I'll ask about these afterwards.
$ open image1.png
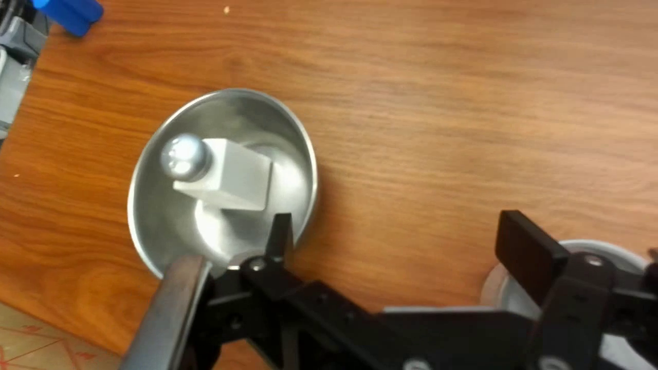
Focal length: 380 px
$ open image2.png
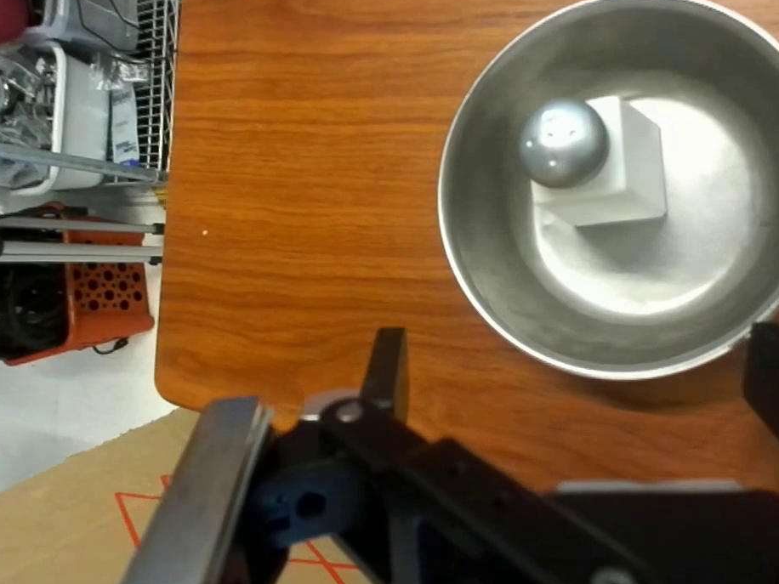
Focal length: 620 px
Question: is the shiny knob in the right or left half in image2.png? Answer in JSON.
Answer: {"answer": "right"}

